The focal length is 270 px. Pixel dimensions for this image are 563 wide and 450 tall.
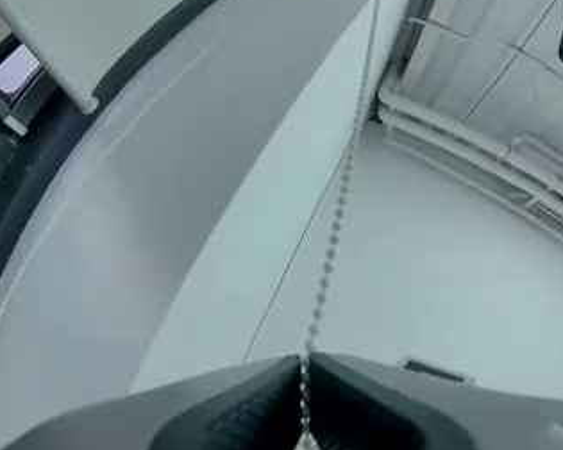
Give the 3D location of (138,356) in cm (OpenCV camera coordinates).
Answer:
(-13.0, 11.7, 21.7)

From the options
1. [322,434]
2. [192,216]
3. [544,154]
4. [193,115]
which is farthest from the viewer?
[544,154]

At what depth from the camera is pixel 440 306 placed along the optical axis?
5.517 ft

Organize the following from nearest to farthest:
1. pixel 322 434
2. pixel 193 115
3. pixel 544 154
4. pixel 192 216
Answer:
1. pixel 322 434
2. pixel 192 216
3. pixel 193 115
4. pixel 544 154

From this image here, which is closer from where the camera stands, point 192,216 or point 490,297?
point 192,216

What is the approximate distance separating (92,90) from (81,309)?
10.21 inches

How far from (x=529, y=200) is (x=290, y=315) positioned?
2.11 meters

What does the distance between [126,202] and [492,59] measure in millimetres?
2084

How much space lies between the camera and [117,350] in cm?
21.9

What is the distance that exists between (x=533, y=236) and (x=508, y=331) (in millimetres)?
874

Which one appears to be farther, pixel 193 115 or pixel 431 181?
pixel 431 181

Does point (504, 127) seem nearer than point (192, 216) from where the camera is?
No

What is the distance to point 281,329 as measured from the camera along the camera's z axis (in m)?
1.68

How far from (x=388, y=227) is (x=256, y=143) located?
5.842ft

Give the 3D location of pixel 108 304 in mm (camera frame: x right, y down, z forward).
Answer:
(-166, 75, 232)

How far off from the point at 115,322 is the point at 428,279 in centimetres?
195.3

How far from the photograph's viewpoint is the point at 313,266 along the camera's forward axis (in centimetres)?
179.4

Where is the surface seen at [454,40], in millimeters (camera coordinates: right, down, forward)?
(1075, -1185, 1313)

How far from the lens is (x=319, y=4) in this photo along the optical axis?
0.35m

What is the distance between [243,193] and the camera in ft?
0.90

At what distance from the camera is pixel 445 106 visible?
5.899 ft

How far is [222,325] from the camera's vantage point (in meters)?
0.44

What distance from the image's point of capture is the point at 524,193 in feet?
5.65
